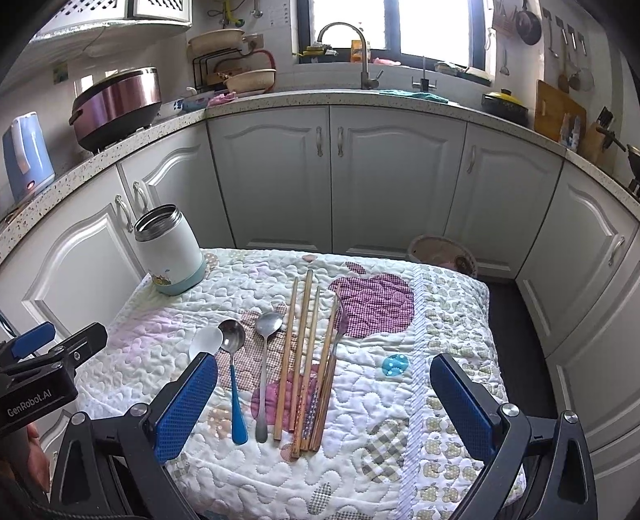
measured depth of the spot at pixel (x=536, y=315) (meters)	0.775
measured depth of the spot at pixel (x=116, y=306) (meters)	0.481
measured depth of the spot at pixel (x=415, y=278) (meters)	0.379
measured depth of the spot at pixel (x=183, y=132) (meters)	0.674
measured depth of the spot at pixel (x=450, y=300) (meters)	0.342
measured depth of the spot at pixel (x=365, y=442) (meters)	0.202
